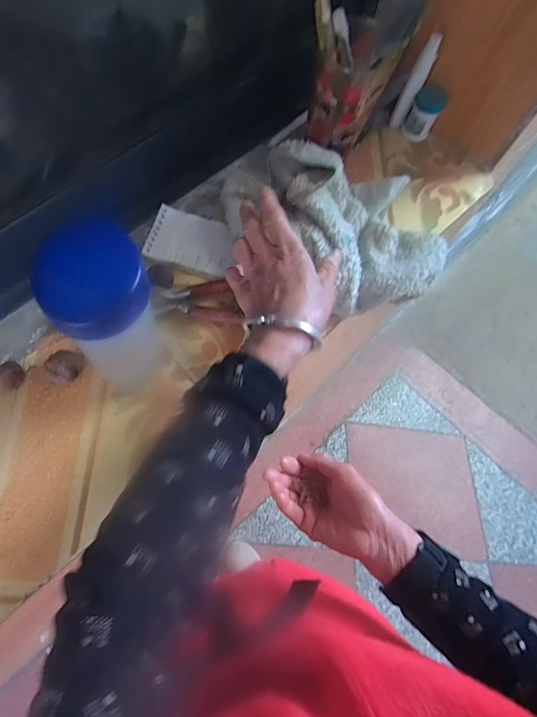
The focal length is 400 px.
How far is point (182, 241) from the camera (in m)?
0.48
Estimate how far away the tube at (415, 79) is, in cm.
51.8
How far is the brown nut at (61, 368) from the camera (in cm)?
42.0
